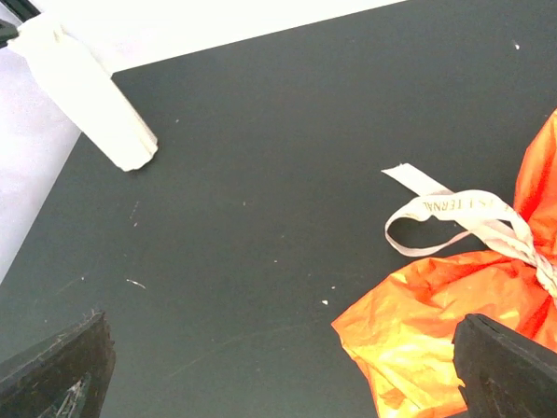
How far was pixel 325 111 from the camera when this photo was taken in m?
0.514

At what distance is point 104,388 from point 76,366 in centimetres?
1.7

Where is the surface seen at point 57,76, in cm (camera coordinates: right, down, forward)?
(-30.1, -18.1, 48.7)

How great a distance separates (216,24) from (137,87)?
221 mm

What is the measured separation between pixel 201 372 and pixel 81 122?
40.4 centimetres

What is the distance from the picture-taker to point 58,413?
79 millimetres

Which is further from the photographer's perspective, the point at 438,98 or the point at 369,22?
the point at 369,22

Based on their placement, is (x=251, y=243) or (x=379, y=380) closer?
(x=379, y=380)

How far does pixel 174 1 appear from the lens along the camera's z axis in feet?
2.133

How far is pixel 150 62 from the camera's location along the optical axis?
0.795m

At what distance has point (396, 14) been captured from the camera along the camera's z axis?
1.806 ft

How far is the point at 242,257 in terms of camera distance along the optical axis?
453 millimetres

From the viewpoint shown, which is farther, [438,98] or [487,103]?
[438,98]

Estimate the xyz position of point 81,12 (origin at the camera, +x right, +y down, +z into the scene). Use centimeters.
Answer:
(-39.2, -39.1, 71.2)

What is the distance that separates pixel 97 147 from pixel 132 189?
0.180m

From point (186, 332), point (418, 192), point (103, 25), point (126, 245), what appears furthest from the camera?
point (103, 25)

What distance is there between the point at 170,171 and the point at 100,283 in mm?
200

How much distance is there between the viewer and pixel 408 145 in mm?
436

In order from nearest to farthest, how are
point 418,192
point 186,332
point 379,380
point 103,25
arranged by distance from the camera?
point 379,380 < point 418,192 < point 186,332 < point 103,25

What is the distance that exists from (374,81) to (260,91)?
0.184m

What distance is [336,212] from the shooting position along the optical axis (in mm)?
431

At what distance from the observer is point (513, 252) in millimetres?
283

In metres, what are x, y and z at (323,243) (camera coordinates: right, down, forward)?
(0.051, 0.040, 0.418)
